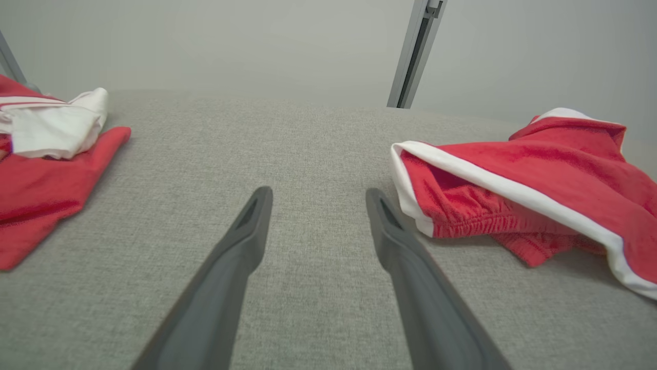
[INFO] point (x=276, y=307)/the gathered waistband at (x=477, y=226) closer to camera: point (x=276, y=307)
[INFO] point (x=250, y=211) camera range: 9.2 cm
[INFO] measured depth of point (x=418, y=213): 16.8 cm
[INFO] deeper of point (x=607, y=210) and point (x=214, y=276): point (x=607, y=210)
[INFO] point (x=321, y=33) z distance from camera: 58.0 cm
